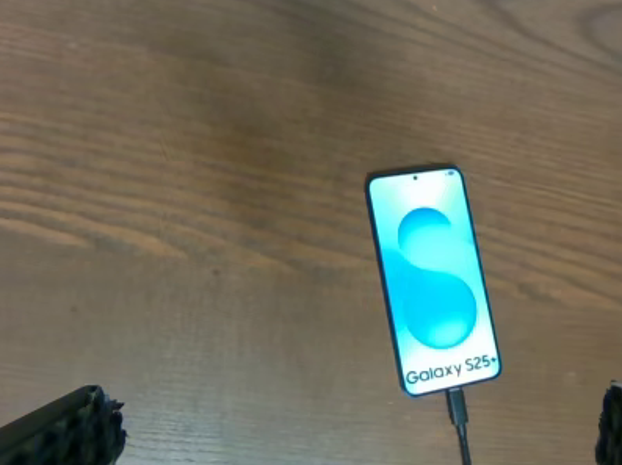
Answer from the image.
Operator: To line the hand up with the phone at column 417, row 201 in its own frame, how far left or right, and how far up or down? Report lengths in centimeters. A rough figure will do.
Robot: right by 4; down by 6
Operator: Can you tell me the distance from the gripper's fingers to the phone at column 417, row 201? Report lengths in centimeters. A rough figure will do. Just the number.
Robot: 28
